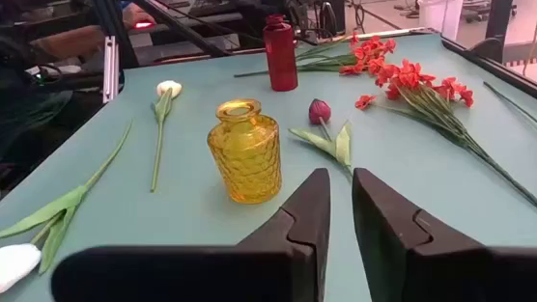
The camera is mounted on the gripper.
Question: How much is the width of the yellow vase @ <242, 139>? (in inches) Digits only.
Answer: 2.7

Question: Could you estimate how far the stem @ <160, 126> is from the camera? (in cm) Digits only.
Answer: 49.7

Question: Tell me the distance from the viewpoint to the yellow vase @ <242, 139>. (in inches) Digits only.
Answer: 11.8

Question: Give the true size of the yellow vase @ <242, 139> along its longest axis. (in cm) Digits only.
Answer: 11.0

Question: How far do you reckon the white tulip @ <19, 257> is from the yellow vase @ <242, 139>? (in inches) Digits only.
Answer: 8.3

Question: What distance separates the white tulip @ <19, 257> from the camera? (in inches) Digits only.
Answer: 10.4

